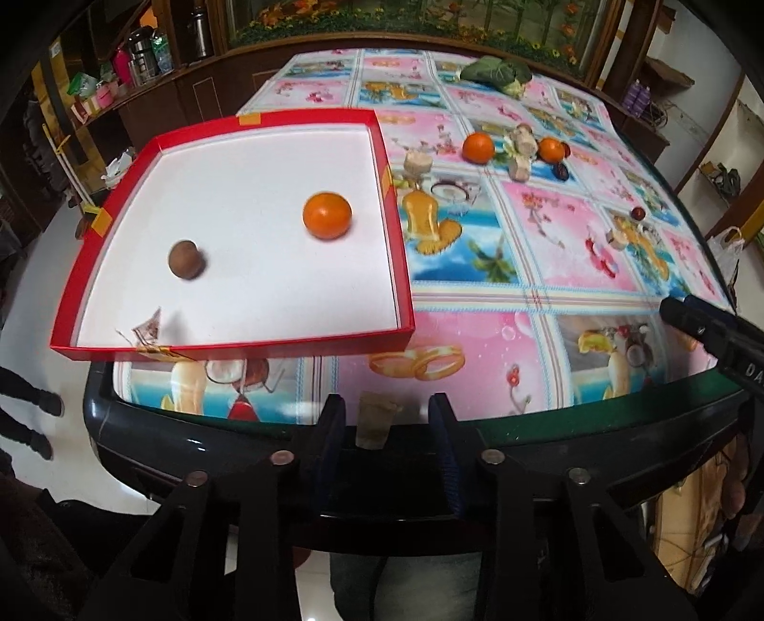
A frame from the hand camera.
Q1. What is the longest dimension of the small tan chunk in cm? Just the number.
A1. 3.1

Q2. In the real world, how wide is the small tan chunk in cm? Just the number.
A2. 1.9

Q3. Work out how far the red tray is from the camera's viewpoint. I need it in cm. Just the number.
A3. 18.0

